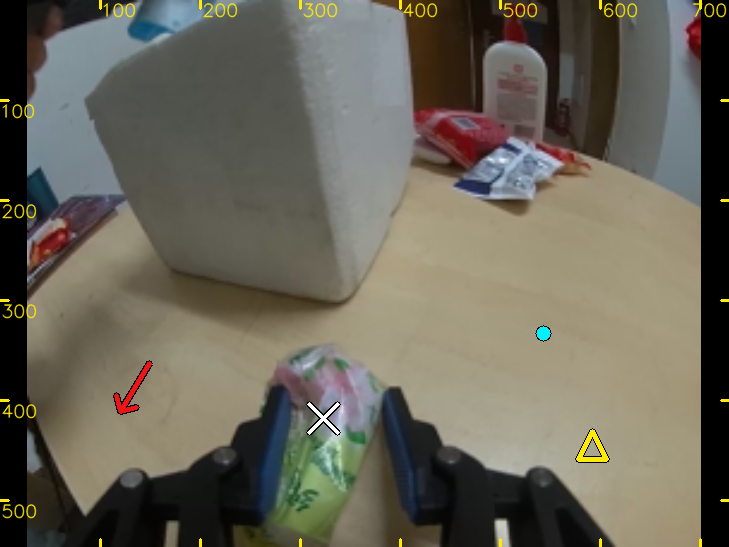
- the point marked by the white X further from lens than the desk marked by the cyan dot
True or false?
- False.
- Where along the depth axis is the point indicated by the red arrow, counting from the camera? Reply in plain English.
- It's roughly 13.2 cm from the lens.
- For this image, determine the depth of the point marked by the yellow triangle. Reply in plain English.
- It's roughly 10.2 cm from the lens.
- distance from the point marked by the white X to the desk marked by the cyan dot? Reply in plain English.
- About 12.7 cm, straight-line.
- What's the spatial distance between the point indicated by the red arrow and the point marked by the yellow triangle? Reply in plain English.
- Best guess: 25.1 cm.
